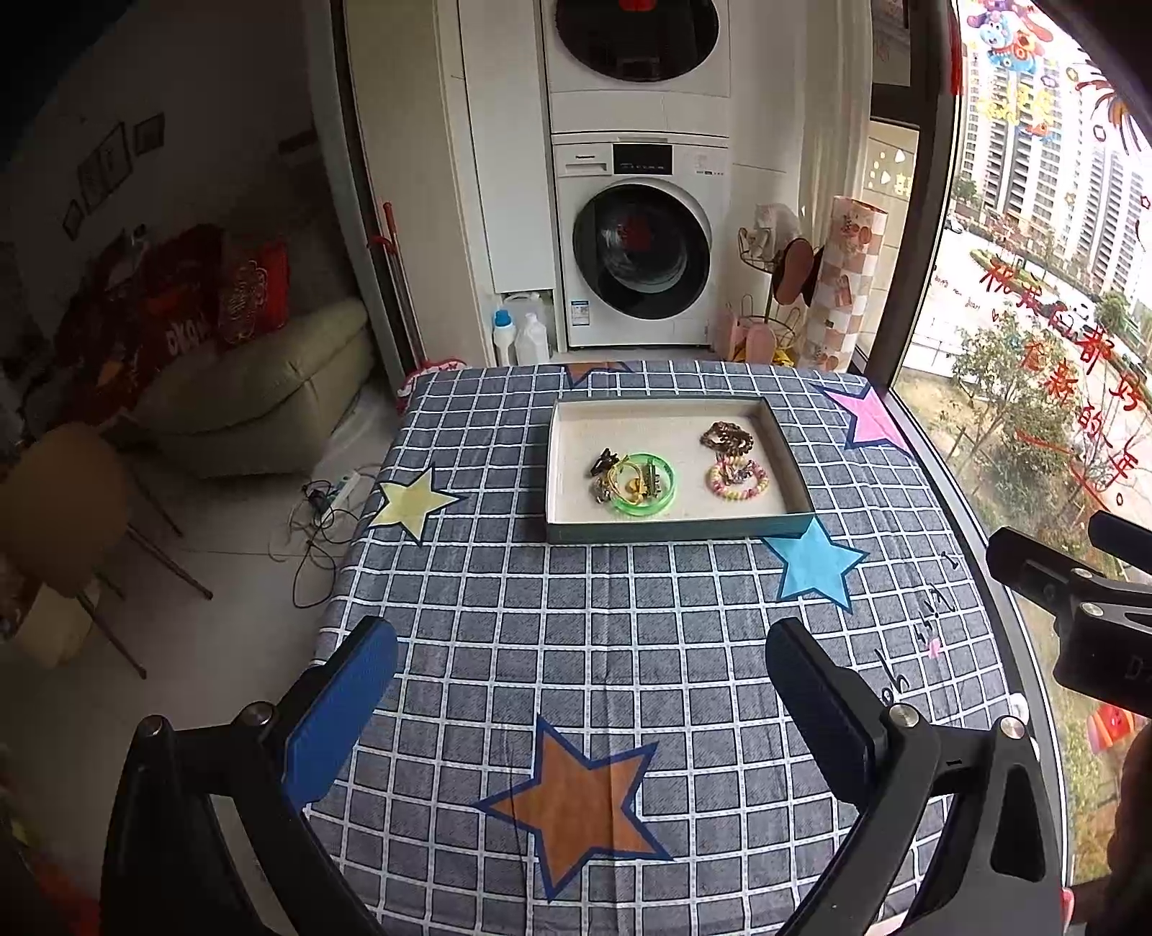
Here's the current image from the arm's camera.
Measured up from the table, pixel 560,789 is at 0 cm.
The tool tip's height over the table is 26 cm.
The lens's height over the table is 38 cm.
